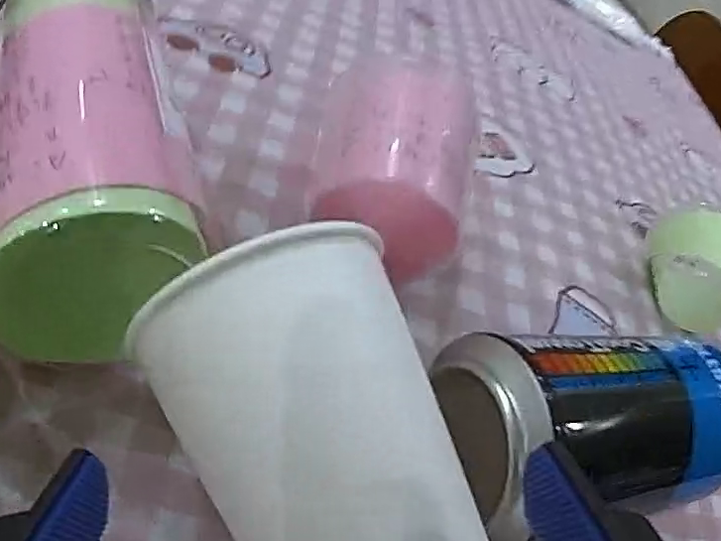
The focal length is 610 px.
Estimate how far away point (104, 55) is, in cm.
16.1
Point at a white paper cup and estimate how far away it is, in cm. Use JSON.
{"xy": [283, 363], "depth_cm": 12.9}
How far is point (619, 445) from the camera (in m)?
0.144
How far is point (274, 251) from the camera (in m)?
0.132
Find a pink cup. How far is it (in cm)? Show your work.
Position in the image: (393, 166)
Edges: (316, 155), (468, 184)
Size in the image = √((468 - 316)² + (184 - 155)²) = 155 px
Actual size ≈ 5.6 cm
Distance = focal length × actual size / size in the image = 610 × 5.6 / 155 = 22.0 cm
